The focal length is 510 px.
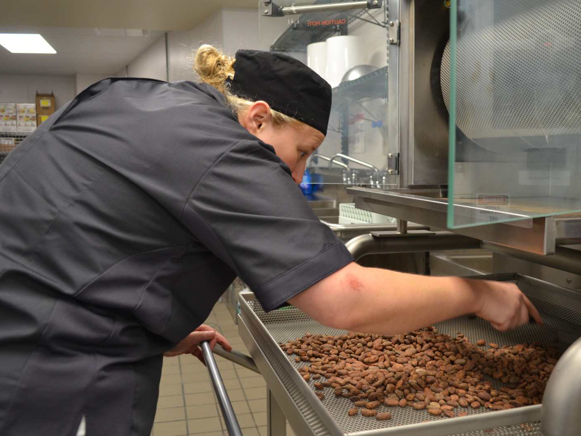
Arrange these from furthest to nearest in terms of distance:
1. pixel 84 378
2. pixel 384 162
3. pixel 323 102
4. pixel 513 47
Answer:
1. pixel 384 162
2. pixel 323 102
3. pixel 84 378
4. pixel 513 47

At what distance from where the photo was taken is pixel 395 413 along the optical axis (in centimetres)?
73

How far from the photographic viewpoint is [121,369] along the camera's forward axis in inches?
32.1

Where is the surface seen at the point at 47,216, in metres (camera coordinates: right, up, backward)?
(-0.37, 0.00, -0.79)

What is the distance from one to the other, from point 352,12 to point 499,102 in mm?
1962

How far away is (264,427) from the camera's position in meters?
2.31

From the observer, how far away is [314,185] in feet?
11.7

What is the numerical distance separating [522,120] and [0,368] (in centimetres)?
81

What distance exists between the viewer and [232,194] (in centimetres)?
72

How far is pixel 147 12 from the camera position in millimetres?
4675

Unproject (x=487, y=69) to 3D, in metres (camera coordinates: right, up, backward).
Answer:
(0.25, 0.19, -0.64)

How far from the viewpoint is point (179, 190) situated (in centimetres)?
75

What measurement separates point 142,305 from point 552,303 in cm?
81

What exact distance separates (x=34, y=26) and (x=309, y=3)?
15.1 ft

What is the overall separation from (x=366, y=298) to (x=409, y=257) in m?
1.30

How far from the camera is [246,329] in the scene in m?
1.11

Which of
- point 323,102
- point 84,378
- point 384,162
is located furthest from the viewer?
point 384,162

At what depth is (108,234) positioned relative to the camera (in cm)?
78

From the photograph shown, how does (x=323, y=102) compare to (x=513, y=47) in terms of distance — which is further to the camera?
(x=323, y=102)

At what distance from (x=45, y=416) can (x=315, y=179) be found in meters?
2.80

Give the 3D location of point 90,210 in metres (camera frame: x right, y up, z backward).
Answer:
(-0.30, 0.01, -0.79)

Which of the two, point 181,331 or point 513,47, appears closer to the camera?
point 513,47

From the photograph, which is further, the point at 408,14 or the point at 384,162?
the point at 384,162
